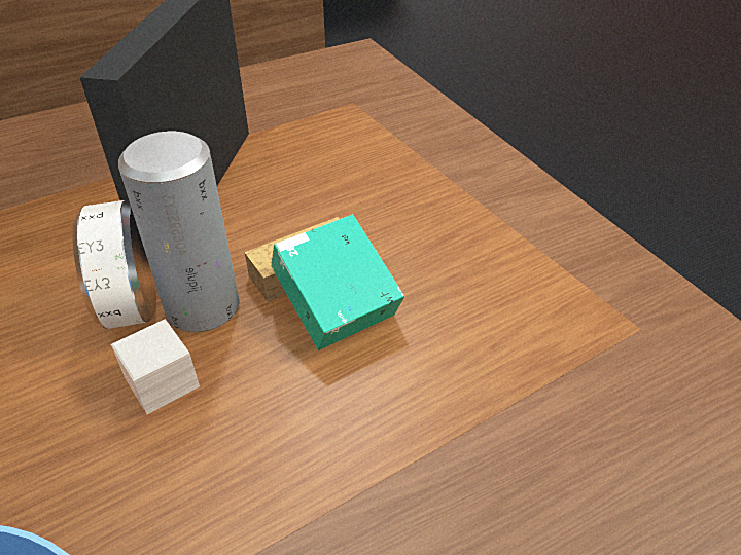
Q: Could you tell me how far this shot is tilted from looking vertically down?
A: roughly 47 deg
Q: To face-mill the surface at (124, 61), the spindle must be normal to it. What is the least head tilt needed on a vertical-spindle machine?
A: roughly 0 deg
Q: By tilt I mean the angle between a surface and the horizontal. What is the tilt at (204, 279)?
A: roughly 90 deg
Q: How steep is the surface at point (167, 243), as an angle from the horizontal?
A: roughly 90 deg
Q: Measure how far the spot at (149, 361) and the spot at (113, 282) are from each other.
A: roughly 0.057 m
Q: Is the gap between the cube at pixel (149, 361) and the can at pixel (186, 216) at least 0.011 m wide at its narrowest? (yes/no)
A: yes
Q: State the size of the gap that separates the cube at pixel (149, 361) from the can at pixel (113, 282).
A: roughly 0.016 m
